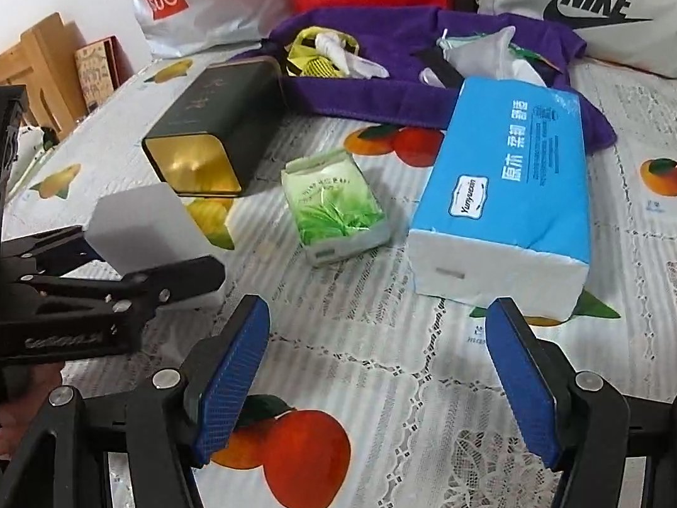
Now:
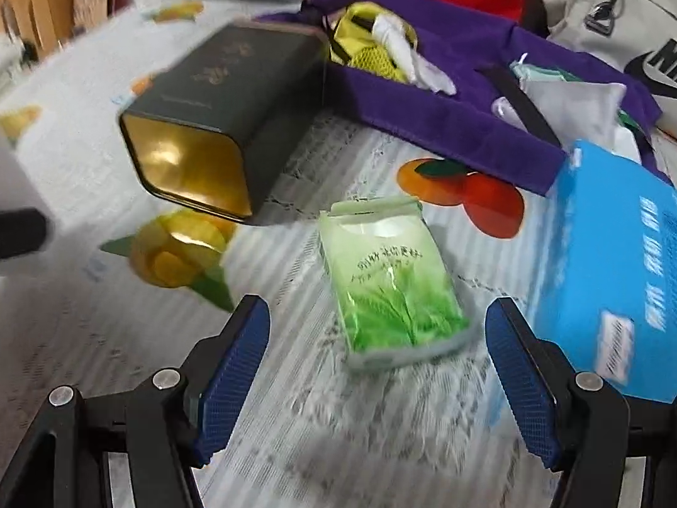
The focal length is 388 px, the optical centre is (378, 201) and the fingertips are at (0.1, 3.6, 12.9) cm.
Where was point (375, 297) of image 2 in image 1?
[314, 210]
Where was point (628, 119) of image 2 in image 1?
[526, 52]
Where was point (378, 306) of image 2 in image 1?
[317, 215]
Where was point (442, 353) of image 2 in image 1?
[376, 245]
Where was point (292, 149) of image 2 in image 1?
[268, 143]
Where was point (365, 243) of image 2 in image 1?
[309, 180]
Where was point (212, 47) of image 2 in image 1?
[196, 86]
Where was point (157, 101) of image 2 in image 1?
[165, 126]
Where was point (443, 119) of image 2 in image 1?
[370, 95]
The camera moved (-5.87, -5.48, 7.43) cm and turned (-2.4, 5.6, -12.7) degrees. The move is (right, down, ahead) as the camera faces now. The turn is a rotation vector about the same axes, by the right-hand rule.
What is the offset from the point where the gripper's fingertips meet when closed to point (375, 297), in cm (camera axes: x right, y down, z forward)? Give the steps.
In image 1: (314, 210)
Lens distortion: small
Corrected for the turn = (314, 210) rotated by (2.4, -5.6, 12.7) degrees = (276, 175)
Shift in y = 175 - 297 = -122 px
Pixels from centre = 175 - 201 = -26 px
Depth = (focal length * move down - pixels from centre * move ahead) / shift = (388 * (-5.48) - (-26) * 7.43) / (-122) = (-2126.24 - (-193.18)) / (-122) = -1933.06 / (-122) = 15.8 cm
Right of the camera = (x - centre x) * depth / focal length = (375 - 378) * 15.8 / 388 = -0.1 cm
Down from the camera = (y - centre y) * depth / focal length = (297 - 201) * 15.8 / 388 = 3.9 cm
Offset = (right, down, depth) - fingertips = (-0.1, 3.9, 15.8) - (0.1, 3.6, 12.9) = (-0.2, 0.3, 2.9) cm
Is that point where the fingertips would close? no
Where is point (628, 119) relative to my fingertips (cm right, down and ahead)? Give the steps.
In image 1: (526, 52)
Lens distortion: too large to triangulate
Estimated depth ≈ 23.7 cm
Right of the camera ≈ 18.3 cm
Down from the camera ≈ -6.1 cm
Offset = (right, down, depth) - fingertips = (18.3, -6.1, 23.7) - (0.1, 3.6, 12.9) = (18.2, -9.7, 10.8) cm
Is that point where the fingertips would close? no
